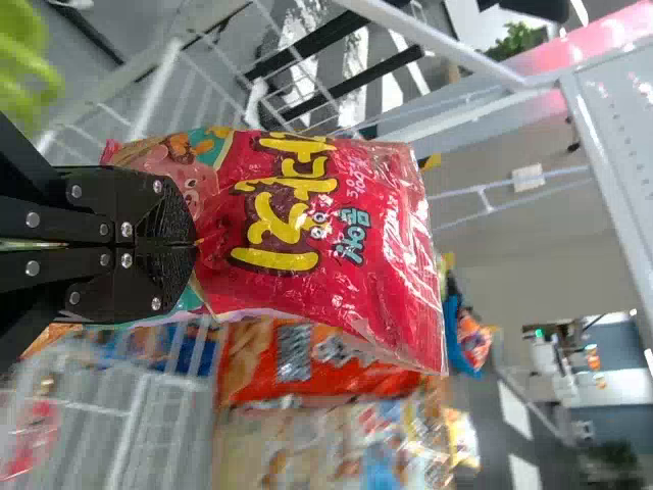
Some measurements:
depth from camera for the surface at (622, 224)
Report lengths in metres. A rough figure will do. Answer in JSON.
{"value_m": 0.34}

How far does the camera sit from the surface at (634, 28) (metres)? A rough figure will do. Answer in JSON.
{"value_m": 1.91}

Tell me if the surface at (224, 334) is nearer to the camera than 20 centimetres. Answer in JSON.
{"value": false}

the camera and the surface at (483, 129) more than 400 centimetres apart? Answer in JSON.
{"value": false}

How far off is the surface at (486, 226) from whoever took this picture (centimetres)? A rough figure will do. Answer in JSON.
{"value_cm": 174}

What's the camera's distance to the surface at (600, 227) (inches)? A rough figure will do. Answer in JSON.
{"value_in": 58}

